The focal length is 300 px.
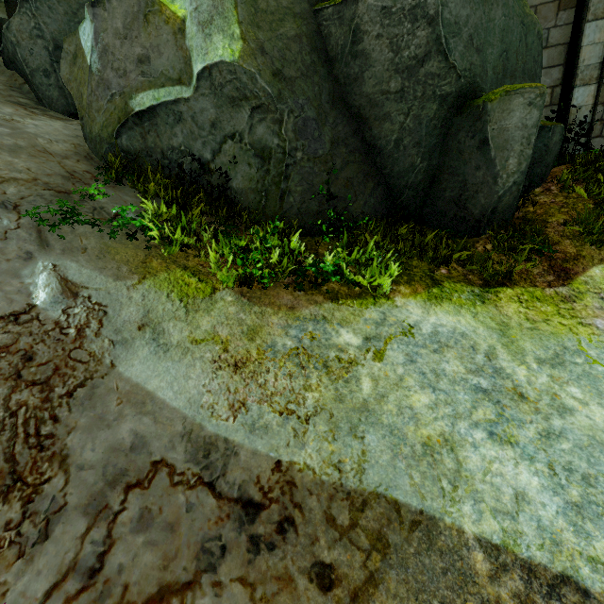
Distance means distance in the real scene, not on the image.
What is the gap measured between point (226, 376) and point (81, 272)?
2348 millimetres

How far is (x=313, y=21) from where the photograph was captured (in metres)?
5.19

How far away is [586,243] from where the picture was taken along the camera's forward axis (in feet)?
15.8

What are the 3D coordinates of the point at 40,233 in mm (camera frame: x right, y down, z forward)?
(-3443, -900, 3971)

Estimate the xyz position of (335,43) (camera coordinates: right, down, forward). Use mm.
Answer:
(576, -4440, 5195)

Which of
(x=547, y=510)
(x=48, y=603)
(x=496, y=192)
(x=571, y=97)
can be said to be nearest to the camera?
(x=48, y=603)

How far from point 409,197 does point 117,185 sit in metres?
5.44

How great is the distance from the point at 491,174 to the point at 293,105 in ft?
11.4

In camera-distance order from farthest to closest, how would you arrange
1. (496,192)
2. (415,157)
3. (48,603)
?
(415,157), (496,192), (48,603)

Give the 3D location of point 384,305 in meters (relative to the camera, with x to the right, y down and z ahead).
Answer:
(1.18, 0.05, 4.32)

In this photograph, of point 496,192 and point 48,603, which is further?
point 496,192

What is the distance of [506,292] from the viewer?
14.9 ft

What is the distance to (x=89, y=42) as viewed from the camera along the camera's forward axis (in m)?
5.32

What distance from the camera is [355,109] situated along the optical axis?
5523mm

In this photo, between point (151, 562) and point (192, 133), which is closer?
point (151, 562)

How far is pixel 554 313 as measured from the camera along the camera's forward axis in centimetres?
415

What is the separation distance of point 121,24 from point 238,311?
17.7ft

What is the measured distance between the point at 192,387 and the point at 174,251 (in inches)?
83.6

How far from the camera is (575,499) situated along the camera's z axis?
8.34ft

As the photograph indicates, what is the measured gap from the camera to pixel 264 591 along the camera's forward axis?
2246 millimetres

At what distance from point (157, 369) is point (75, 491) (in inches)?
46.0

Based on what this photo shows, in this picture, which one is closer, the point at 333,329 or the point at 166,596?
the point at 166,596

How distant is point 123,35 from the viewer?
16.7 ft
